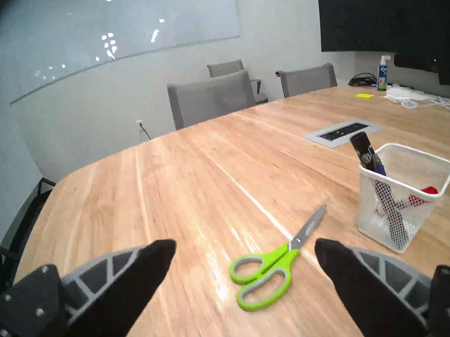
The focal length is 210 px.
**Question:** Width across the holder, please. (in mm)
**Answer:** 89

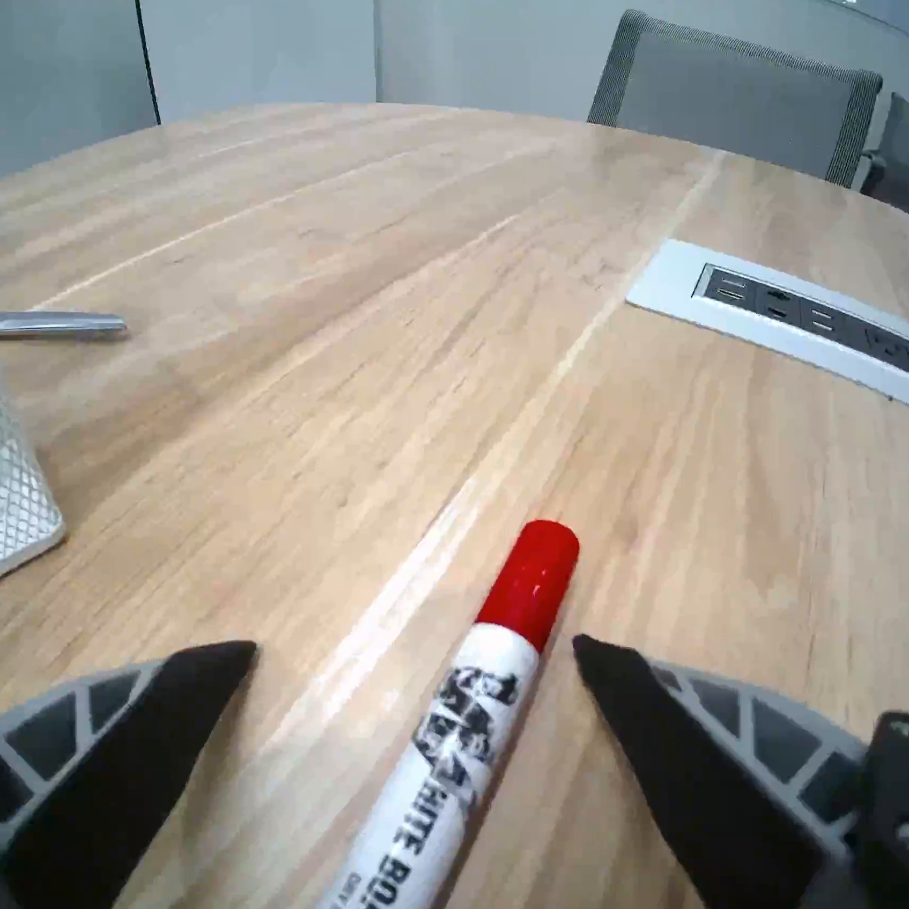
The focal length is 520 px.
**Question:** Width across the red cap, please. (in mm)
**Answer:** 16

